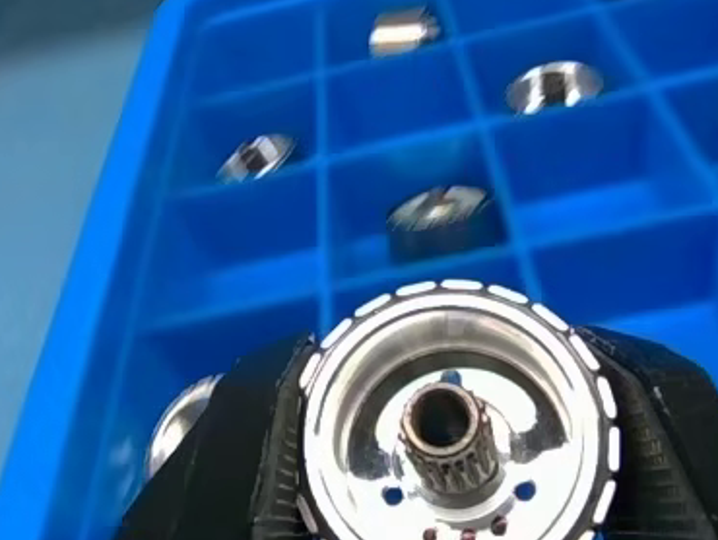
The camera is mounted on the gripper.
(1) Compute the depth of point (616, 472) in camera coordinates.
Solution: Approx. 3.1 inches
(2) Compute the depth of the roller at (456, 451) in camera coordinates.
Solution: Approx. 3.1 inches
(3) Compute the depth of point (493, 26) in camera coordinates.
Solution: Approx. 11.0 inches
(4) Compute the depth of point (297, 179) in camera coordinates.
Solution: Approx. 8.7 inches
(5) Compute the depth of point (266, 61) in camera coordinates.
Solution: Approx. 11.1 inches
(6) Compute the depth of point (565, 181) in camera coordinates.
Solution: Approx. 9.1 inches
